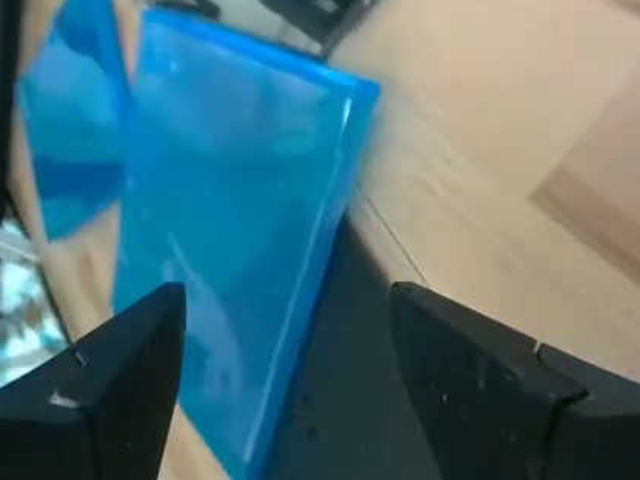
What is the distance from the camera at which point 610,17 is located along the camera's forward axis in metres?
0.115

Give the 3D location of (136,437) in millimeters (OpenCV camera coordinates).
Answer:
(-27, 29, 71)

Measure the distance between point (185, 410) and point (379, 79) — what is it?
0.618 ft

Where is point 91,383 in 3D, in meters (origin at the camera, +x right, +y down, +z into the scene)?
(-0.029, 0.019, 0.061)

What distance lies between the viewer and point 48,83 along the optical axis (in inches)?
14.01

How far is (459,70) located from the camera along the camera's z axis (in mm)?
139

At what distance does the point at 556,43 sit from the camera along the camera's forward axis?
0.401 ft

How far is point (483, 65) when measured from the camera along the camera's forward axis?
134 mm

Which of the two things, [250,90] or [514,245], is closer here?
[514,245]

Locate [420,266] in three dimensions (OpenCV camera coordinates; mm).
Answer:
(29, 8, 155)

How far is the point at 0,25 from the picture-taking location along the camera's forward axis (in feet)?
1.270

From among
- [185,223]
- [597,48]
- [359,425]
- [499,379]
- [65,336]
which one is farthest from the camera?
[65,336]

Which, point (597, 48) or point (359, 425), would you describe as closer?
point (597, 48)

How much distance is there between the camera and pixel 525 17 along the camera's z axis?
126 millimetres

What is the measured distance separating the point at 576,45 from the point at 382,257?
0.251 ft

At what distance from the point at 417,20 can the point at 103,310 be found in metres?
0.282

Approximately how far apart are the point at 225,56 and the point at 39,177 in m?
0.280

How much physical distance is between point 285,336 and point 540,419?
0.438 ft

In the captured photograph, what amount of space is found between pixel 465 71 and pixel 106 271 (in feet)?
0.872

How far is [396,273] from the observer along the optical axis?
0.528 feet

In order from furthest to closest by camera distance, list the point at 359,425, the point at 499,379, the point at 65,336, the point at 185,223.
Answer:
1. the point at 65,336
2. the point at 185,223
3. the point at 359,425
4. the point at 499,379

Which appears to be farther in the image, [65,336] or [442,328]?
[65,336]

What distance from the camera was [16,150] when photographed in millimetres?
441
